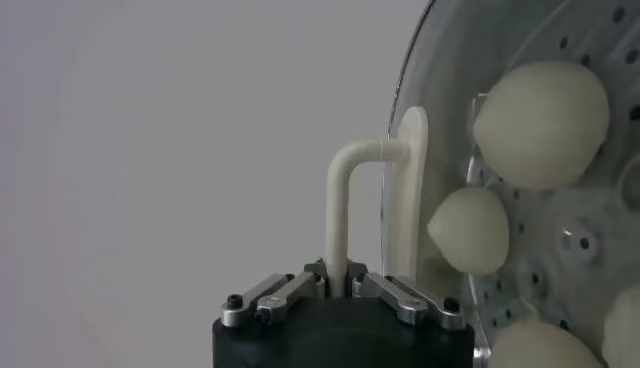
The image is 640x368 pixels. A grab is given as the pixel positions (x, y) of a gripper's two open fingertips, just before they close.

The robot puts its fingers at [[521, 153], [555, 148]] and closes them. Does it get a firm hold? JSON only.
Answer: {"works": false, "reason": "too_narrow"}

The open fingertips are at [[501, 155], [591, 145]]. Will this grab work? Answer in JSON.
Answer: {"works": true}

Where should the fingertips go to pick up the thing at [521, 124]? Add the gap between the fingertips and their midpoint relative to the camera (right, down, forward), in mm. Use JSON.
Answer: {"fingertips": [[522, 63], [543, 193]], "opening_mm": 90, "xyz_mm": [136, -39, 210]}

